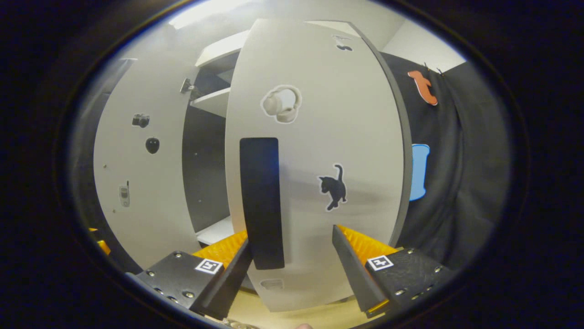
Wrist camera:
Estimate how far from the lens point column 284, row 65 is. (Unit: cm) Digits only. 14.0
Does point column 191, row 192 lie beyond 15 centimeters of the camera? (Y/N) Y
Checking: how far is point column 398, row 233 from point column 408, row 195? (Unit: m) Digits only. 0.082
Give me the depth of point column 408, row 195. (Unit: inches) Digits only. 7.1
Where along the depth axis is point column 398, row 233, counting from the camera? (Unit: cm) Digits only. 18.7
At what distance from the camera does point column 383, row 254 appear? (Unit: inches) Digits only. 3.0
